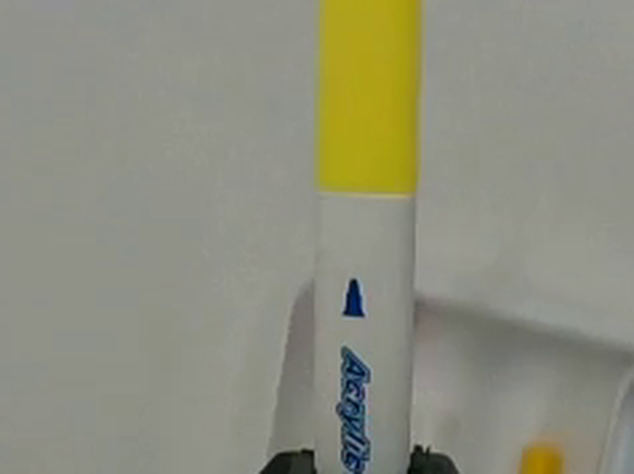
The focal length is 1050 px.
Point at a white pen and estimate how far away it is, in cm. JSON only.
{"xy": [368, 11], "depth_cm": 11.6}
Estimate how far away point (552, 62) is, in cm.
29.9
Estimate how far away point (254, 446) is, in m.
0.340
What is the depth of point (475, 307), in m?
0.298
